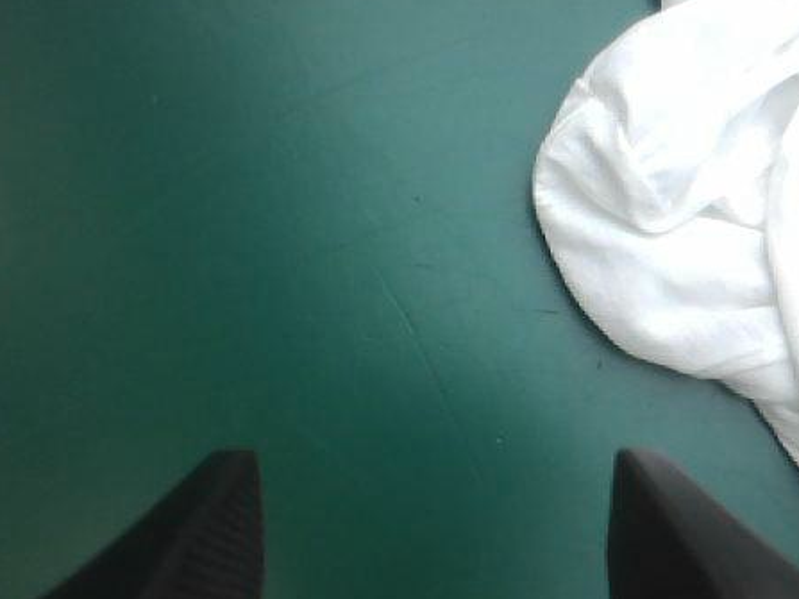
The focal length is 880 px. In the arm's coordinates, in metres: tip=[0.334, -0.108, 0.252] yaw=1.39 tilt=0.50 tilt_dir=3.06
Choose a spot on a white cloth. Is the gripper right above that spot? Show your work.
White cloth: pixel (774, 170)
Spot straight below the gripper: (469, 444)
Gap right in the image: about 0.102 m
Gap up in the image: about 0.086 m
Image right, in the arm's axes = (cos(yaw), sin(yaw)) = (cos(1.39), sin(1.39)) = (0.180, 0.984)
Image up, in the arm's axes = (-sin(yaw), cos(yaw)) = (-0.984, 0.180)
Move = gap right * image right + gap up * image up = 0.102 * (0.180, 0.984) + 0.086 * (-0.984, 0.180) = (-0.066, 0.116) m
Target = tip + move = (0.334, -0.108) + (-0.066, 0.116) = (0.268, 0.008) m
Distance to move = sqrt((-0.066)^2 + 0.116^2) = 0.133 m
Lined up (within 0.02 m)? 0.133 >= 0.02, so no
